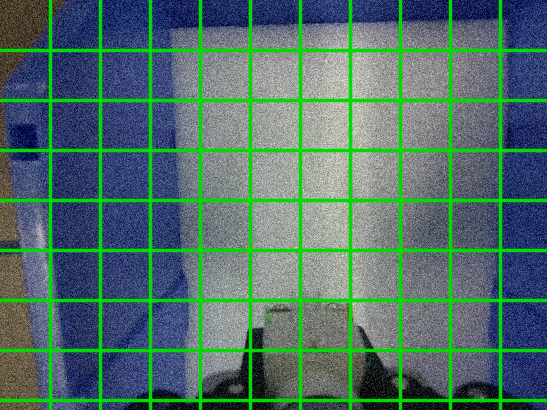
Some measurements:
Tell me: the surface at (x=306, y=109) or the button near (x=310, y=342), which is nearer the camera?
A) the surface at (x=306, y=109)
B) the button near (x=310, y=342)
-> B)
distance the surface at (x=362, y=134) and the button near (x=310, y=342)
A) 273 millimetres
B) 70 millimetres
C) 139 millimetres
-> C)
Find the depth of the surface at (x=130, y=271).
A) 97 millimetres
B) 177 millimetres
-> B)
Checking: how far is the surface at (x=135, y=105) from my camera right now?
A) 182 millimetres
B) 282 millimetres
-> A)
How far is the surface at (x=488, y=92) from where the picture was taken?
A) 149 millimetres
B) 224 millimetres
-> B)
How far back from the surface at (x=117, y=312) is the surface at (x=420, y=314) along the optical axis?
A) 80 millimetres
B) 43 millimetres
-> A)
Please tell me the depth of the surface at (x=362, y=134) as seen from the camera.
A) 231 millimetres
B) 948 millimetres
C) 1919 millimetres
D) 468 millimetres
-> A)
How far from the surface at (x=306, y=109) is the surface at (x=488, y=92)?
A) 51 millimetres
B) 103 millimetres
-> B)
